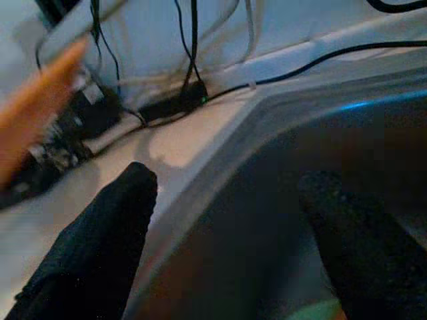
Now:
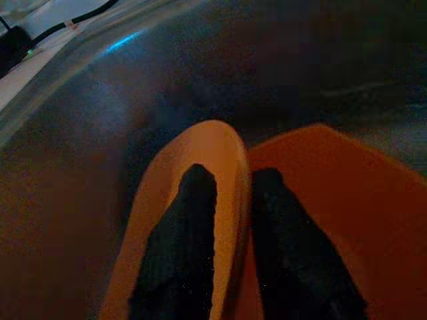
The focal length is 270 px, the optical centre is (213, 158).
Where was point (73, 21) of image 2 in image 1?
[257, 82]
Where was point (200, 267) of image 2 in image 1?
on the gripper
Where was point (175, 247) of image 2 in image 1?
on the gripper
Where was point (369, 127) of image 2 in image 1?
out of view
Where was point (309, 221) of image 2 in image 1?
on the gripper
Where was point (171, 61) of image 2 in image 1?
[375, 137]
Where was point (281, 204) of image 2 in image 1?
on the gripper
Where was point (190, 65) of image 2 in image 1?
[395, 144]
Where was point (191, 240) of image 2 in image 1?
on the gripper
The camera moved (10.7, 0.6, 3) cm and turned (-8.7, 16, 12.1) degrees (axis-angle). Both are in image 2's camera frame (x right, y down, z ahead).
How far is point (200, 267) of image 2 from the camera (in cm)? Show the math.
Match in image 1: it moves with the camera, so can't triangulate
Estimated depth ≈ 6.1 cm
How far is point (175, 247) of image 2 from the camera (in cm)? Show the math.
Match in image 1: it moves with the camera, so can't triangulate
Estimated depth ≈ 6.1 cm
